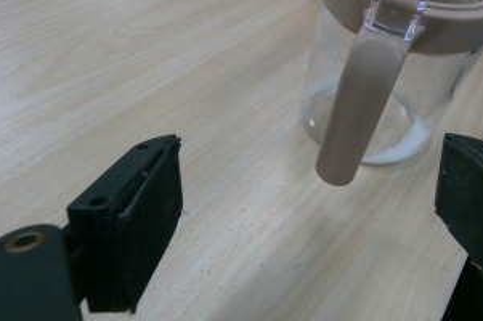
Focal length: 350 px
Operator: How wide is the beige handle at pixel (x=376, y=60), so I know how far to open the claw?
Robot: I'd put it at 1.7 centimetres.
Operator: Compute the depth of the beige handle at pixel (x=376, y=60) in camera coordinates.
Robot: About 11.5 centimetres from the camera.
